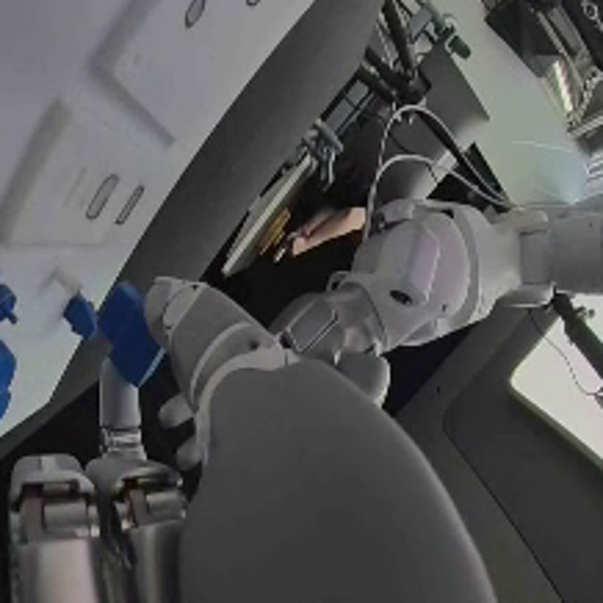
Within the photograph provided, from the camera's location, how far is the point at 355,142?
1.589 metres

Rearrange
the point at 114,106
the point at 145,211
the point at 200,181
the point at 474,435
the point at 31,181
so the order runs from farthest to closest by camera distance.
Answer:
the point at 474,435
the point at 200,181
the point at 145,211
the point at 114,106
the point at 31,181

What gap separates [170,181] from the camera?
0.837 ft

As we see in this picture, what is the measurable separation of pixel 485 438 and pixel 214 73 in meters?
2.577

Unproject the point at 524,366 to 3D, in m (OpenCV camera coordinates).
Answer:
(1.517, 0.266, 2.341)

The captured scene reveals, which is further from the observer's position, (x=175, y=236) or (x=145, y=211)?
(x=175, y=236)

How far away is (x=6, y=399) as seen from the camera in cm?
15.7

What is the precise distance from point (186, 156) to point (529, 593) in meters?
1.886

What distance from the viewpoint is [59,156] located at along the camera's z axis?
11.9 centimetres

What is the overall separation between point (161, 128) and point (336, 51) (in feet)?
1.085

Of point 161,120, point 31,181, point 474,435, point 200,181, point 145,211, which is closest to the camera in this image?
point 31,181

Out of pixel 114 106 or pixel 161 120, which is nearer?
pixel 114 106

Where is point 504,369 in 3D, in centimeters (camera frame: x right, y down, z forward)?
(149.7, 31.7, 256.9)

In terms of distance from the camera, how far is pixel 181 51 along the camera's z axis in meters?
0.152

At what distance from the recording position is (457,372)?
3.180 m

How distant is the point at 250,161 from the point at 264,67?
17.3cm

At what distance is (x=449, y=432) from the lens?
2725mm

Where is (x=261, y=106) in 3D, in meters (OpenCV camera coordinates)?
(-0.033, -0.153, 0.356)

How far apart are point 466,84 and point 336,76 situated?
3.747 feet

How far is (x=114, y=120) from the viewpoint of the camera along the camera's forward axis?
0.148m

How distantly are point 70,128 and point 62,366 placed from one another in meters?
0.214

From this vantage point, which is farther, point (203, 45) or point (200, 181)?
point (200, 181)

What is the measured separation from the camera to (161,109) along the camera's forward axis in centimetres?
17.0
